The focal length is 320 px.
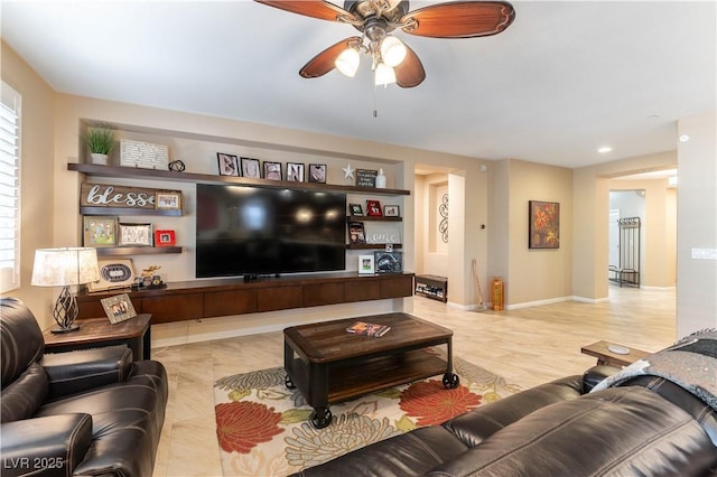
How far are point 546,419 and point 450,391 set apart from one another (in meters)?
2.02

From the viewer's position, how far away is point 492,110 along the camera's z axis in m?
3.29

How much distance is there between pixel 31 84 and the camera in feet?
8.21

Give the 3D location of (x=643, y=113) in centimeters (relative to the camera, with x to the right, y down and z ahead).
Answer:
(304, -133, 336)

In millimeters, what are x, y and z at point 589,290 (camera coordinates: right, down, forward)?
(4283, 964, 5840)

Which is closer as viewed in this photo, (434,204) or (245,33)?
(245,33)

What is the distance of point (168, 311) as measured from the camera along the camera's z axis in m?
3.12

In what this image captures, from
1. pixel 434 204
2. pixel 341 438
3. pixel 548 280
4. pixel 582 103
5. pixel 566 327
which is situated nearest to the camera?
pixel 341 438

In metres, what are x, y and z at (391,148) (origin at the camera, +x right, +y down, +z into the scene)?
(0.48, -1.30, 4.54)

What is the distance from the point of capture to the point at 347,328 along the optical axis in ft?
8.51

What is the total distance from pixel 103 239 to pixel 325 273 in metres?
2.40

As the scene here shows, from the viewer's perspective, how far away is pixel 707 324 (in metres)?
3.26

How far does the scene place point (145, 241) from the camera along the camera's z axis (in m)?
3.35

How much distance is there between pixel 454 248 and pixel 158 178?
4.45 metres

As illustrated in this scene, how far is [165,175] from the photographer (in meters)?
3.24

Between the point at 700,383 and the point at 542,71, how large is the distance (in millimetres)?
2484

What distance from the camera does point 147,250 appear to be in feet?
10.7

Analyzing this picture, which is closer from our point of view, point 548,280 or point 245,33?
point 245,33

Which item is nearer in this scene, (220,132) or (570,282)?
(220,132)

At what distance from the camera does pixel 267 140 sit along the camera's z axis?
3766 mm

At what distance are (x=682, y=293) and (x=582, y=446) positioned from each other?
426 cm

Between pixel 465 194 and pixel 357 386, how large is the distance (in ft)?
13.1

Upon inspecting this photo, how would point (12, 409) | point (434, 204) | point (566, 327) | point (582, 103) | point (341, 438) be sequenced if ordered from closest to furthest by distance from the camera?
point (12, 409), point (341, 438), point (582, 103), point (566, 327), point (434, 204)
